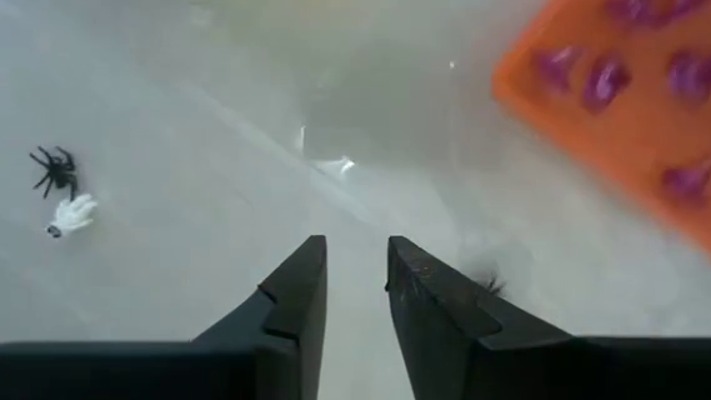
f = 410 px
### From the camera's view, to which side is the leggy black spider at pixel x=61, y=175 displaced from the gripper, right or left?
Left.

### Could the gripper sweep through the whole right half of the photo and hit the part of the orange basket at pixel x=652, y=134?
Yes.

